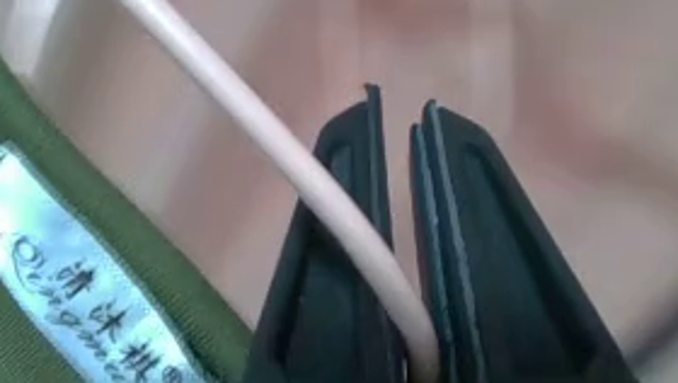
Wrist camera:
What is the distance between the camera and the point at (654, 156) (cm)? A rough figure will do. Reply in plain English.
The scene depth at the point at (654, 156) is 61 cm.

The point at (616, 86) — depth (cm)? A rough figure will do. Reply in plain English.
The point at (616, 86) lies at roughly 59 cm from the camera.

Could you tell me how far apart the point at (233, 204) and the point at (654, 156) really are (cm)? A rough figure will do. Reply in plain English.
Straight-line distance, the point at (233, 204) to the point at (654, 156): 38 cm.

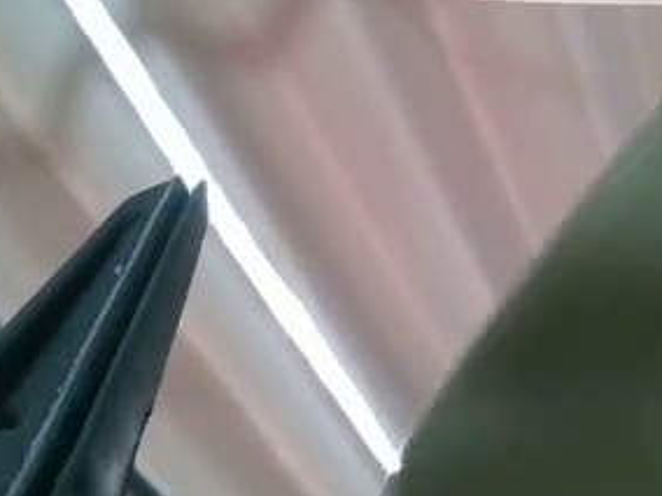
What is the distance between the camera and the point at (504, 131) (cm)? A rough figure will do. Reply in plain English.
The scene depth at the point at (504, 131) is 77 cm.

The point at (425, 227) — depth (cm)? A rough figure will do. Reply in plain English.
The point at (425, 227) lies at roughly 81 cm from the camera.

Could you tell me how far apart the point at (541, 71) and the point at (143, 101) really are (cm)? A rough figure will do. Reply in plain English.
Straight-line distance, the point at (541, 71) to the point at (143, 101): 38 cm.

